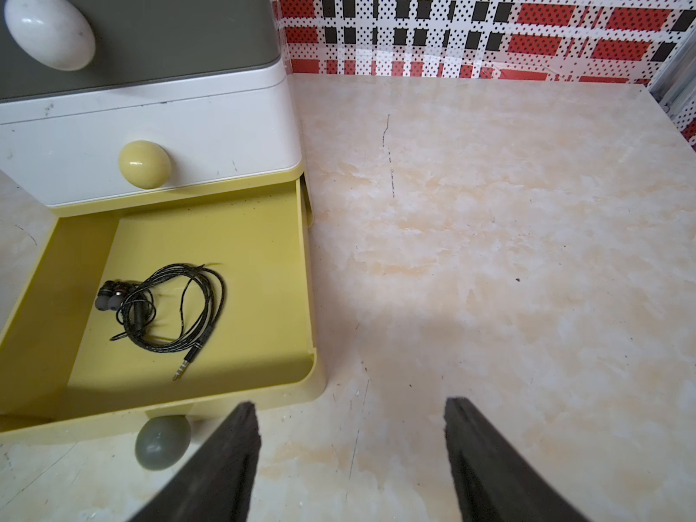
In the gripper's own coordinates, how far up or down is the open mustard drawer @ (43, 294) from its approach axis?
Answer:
Down 3.0 centimeters
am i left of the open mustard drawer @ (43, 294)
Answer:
No
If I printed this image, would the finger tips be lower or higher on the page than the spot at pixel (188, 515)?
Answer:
Higher
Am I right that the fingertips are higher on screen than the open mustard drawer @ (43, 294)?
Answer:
No
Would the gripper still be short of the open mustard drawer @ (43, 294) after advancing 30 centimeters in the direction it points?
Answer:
No
